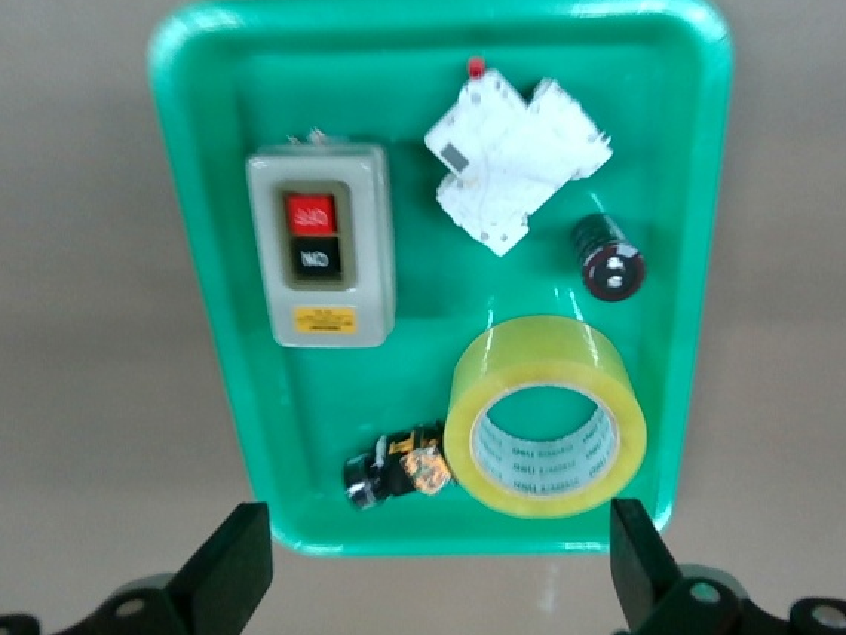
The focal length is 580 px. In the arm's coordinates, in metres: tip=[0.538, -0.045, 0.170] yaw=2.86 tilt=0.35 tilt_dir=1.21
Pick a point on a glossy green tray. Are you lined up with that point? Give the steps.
Glossy green tray: pixel (248, 73)
Where the gripper would land: (468, 271)
Error right in the picture ≈ -0.105 m
Error up in the picture ≈ 0.107 m
Picture right, in the arm's axes = (cos(yaw), sin(yaw)) = (cos(2.86), sin(2.86)) = (-0.961, 0.278)
Picture up, in the arm's axes = (-sin(yaw), cos(yaw)) = (-0.278, -0.961)
Move = error right · picture right + error up · picture up = -0.105 · (-0.961, 0.278) + 0.107 · (-0.278, -0.961) = (0.071, -0.132) m
Target = tip + move = (0.538, -0.045) + (0.071, -0.132) = (0.609, -0.177) m
Length of the move = √(0.071² + (-0.132)²) = 0.150 m
Lined up (within 0.02 m)? 0.150 ≥ 0.02, so no
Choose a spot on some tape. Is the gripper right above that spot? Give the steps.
Tape: pixel (561, 476)
Where the gripper would land: (468, 271)
Error right in the picture ≈ 0.053 m
Error up in the picture ≈ -0.120 m
Picture right, in the arm's axes = (cos(yaw), sin(yaw)) = (cos(2.86), sin(2.86)) = (-0.961, 0.278)
Picture up, in the arm's axes = (-sin(yaw), cos(yaw)) = (-0.278, -0.961)
Move = error right · picture right + error up · picture up = 0.053 · (-0.961, 0.278) + (-0.120) · (-0.278, -0.961) = (-0.018, 0.130) m
Target = tip + move = (0.538, -0.045) + (-0.018, 0.130) = (0.520, 0.085) m
Length of the move = √((-0.018)² + 0.130²) = 0.131 m
Lined up (within 0.02 m)? 0.131 ≥ 0.02, so no
